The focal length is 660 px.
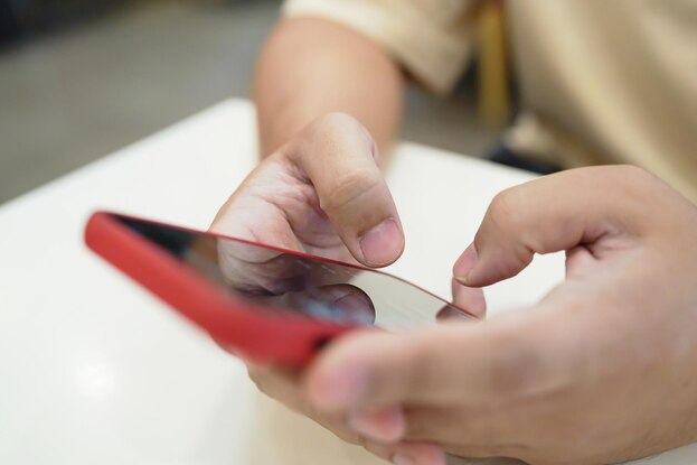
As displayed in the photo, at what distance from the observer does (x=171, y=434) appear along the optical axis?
308mm

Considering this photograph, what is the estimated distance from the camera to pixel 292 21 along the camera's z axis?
0.61 meters

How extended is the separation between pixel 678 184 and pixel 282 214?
307 mm

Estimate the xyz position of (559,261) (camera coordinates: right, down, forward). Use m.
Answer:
(0.13, 0.02, 0.39)

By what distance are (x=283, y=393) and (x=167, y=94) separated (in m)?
1.66

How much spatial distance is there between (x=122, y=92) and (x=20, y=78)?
1.11 feet

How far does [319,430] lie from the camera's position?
1.00 feet

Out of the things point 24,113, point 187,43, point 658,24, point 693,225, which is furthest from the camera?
point 187,43

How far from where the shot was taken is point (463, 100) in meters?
1.66

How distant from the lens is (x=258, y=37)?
84.4 inches

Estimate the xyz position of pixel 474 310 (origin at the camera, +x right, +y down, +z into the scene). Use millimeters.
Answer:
(65, 40, 337)

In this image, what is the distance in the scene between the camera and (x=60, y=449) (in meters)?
0.30

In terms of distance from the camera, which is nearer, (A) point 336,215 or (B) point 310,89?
(A) point 336,215

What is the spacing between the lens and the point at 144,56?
2018 mm

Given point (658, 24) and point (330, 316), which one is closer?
point (330, 316)

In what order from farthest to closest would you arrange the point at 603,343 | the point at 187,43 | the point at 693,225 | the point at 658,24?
1. the point at 187,43
2. the point at 658,24
3. the point at 693,225
4. the point at 603,343

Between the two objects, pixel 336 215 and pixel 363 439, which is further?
pixel 336 215

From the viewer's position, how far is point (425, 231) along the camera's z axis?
423 millimetres

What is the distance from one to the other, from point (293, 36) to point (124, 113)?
4.07 ft

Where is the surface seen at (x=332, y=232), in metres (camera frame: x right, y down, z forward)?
(-0.01, 0.00, 0.36)

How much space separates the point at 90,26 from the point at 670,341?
2.35m

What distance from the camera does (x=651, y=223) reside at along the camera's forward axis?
0.81ft

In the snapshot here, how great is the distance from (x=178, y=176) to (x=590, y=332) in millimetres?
368
